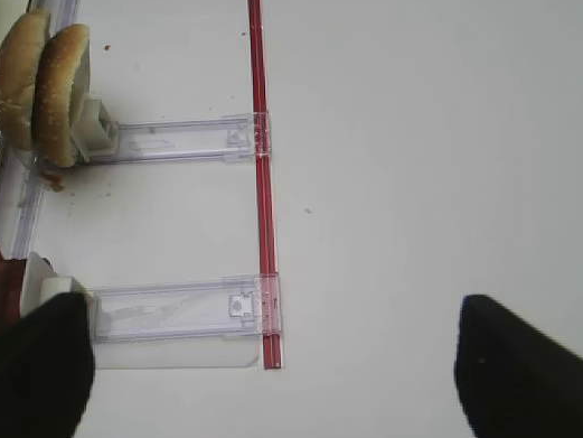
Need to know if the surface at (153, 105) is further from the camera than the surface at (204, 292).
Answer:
yes
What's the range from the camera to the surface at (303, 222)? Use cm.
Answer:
37.2 centimetres
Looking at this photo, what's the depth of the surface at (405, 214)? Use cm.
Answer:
37.4 centimetres
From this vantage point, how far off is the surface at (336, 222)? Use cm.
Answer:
37.2 centimetres
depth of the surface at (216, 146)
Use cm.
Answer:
40.0 centimetres
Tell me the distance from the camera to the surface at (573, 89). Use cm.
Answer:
42.1 centimetres
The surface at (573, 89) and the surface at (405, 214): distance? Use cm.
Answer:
17.4 centimetres
